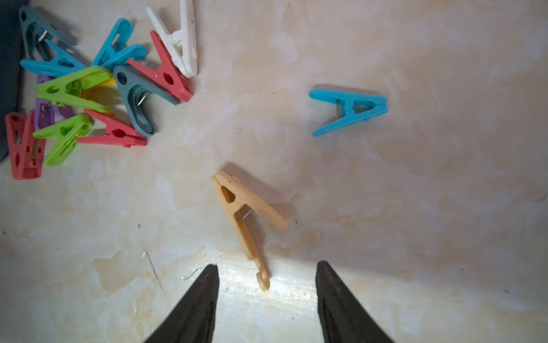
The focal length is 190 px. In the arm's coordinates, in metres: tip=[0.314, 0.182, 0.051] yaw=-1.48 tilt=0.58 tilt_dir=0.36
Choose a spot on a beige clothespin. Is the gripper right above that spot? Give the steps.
Beige clothespin: at (235, 195)
Where the gripper would land: (280, 249)
Error right in the image ≈ -0.033 m
Error up in the image ≈ 0.036 m
Image right, in the arm's axes = (cos(yaw), sin(yaw)) = (cos(-1.48), sin(-1.48)) = (0.091, -0.996)
Image up, in the arm's axes = (-sin(yaw), cos(yaw)) = (0.996, 0.091)
Move = error right * image right + error up * image up = -0.033 * (0.091, -0.996) + 0.036 * (0.996, 0.091) = (0.033, 0.036) m
Target = tip + move = (0.314, 0.182) + (0.033, 0.036) = (0.347, 0.218) m
Length of the move = sqrt(0.033^2 + 0.036^2) = 0.049 m
Lined up (within 0.02 m)? 0.049 >= 0.02, so no
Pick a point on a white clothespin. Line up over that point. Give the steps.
White clothespin: at (179, 42)
Where the gripper would land: (280, 249)
Error right in the image ≈ -0.076 m
Error up in the image ≈ 0.145 m
Image right, in the arm's axes = (cos(yaw), sin(yaw)) = (cos(-1.48), sin(-1.48)) = (0.091, -0.996)
Image up, in the arm's axes = (-sin(yaw), cos(yaw)) = (0.996, 0.091)
Move = error right * image right + error up * image up = -0.076 * (0.091, -0.996) + 0.145 * (0.996, 0.091) = (0.138, 0.089) m
Target = tip + move = (0.314, 0.182) + (0.138, 0.089) = (0.452, 0.271) m
Length of the move = sqrt(0.138^2 + 0.089^2) = 0.164 m
Lined up already (within 0.02 m)? 0.164 >= 0.02, so no
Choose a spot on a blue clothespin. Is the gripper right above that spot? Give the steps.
Blue clothespin: at (113, 56)
Where the gripper would land: (280, 249)
Error right in the image ≈ -0.134 m
Error up in the image ≈ 0.139 m
Image right, in the arm's axes = (cos(yaw), sin(yaw)) = (cos(-1.48), sin(-1.48)) = (0.091, -0.996)
Image up, in the arm's axes = (-sin(yaw), cos(yaw)) = (0.996, 0.091)
Move = error right * image right + error up * image up = -0.134 * (0.091, -0.996) + 0.139 * (0.996, 0.091) = (0.126, 0.146) m
Target = tip + move = (0.314, 0.182) + (0.126, 0.146) = (0.440, 0.328) m
Length of the move = sqrt(0.126^2 + 0.146^2) = 0.193 m
Lined up (within 0.02 m)? 0.193 >= 0.02, so no
